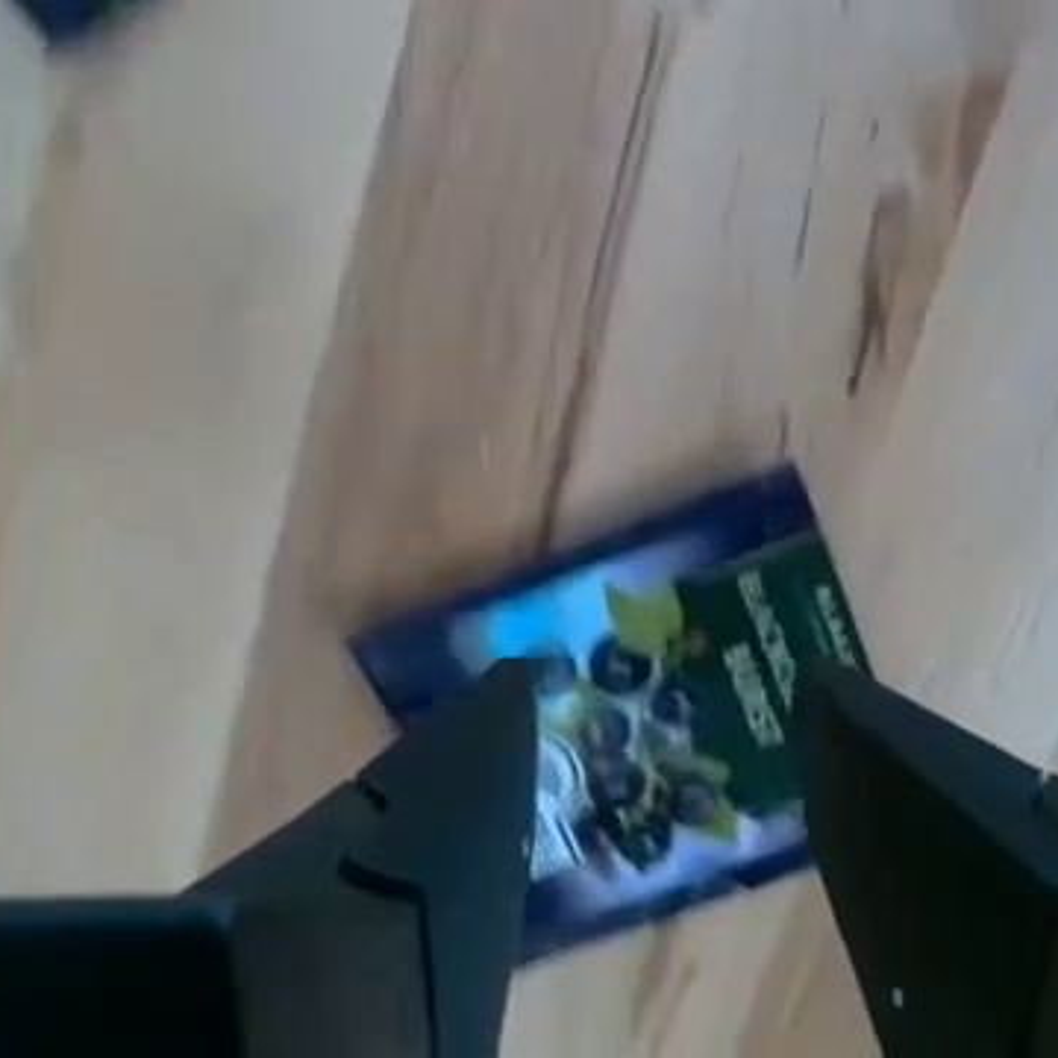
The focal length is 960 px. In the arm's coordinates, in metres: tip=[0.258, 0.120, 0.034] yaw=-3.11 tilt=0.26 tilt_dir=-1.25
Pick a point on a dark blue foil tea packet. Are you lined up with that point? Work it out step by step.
Dark blue foil tea packet: at (674, 621)
Where the gripper would land: (680, 628)
Gap right in the image ≈ -0.001 m
Gap up in the image ≈ 0.001 m
Image right, in the arm's axes = (cos(yaw), sin(yaw)) = (cos(-3.11), sin(-3.11)) = (-1.000, -0.032)
Image up, in the arm's axes = (-sin(yaw), cos(yaw)) = (0.032, -1.000)
Move = gap right · image right + gap up · image up = -0.001 · (-1.000, -0.032) + 0.001 · (0.032, -1.000) = (0.001, -0.001) m
Goal = tip + move = (0.258, 0.120) + (0.001, -0.001) = (0.259, 0.119) m
Length of the move = √(0.001² + (-0.001)²) = 0.001 m
Lined up (within 0.02 m)? 0.001 < 0.02, so yes
